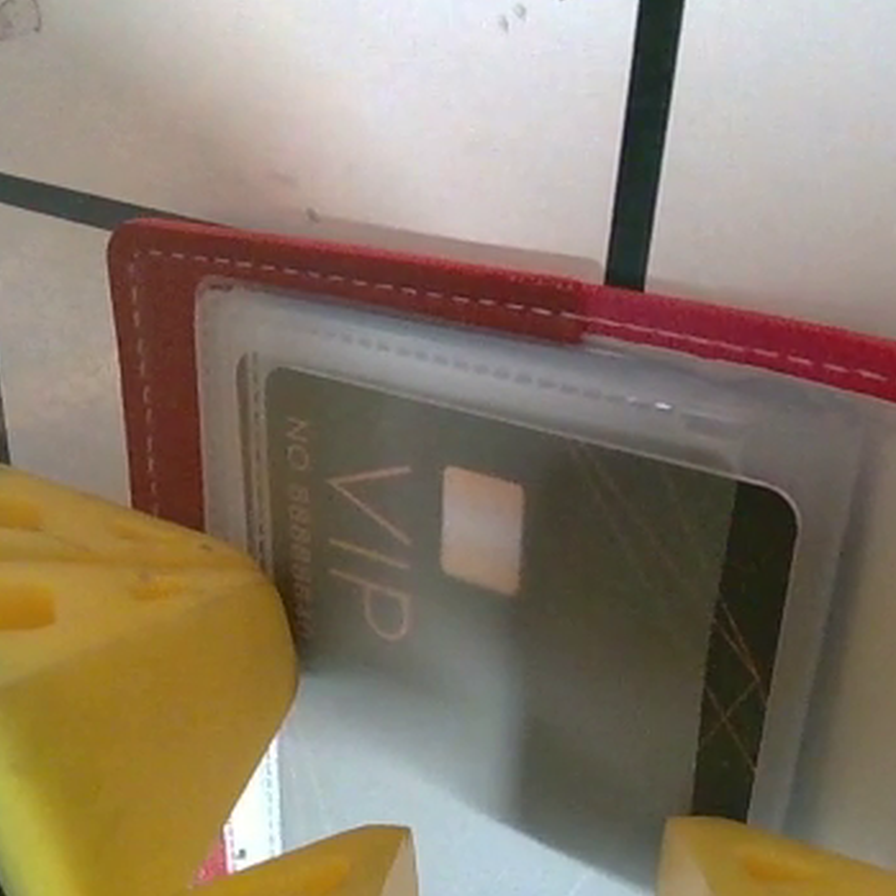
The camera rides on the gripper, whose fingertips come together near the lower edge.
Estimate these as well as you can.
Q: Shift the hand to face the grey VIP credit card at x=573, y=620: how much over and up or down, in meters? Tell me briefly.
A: Slide 0.003 meters to the right and 0.019 meters up.
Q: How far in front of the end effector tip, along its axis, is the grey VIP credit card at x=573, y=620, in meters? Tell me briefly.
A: 0.013 meters in the pointing direction.
